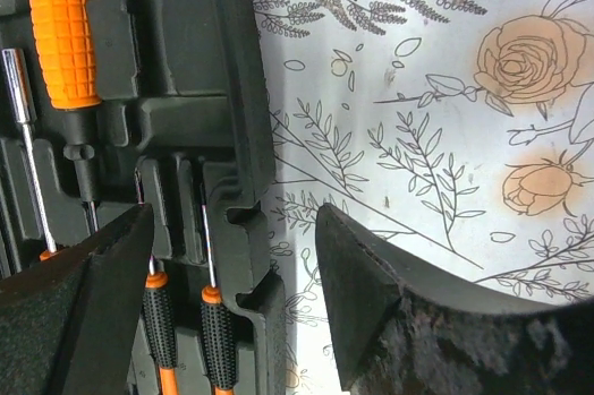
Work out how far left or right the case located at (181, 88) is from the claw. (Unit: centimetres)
left by 1.8 cm
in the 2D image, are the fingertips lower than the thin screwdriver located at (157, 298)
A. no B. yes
A
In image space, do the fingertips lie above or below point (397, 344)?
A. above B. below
A
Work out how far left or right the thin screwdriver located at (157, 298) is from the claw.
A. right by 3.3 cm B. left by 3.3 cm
B
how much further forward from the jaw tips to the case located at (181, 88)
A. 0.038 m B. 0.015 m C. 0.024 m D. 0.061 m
A
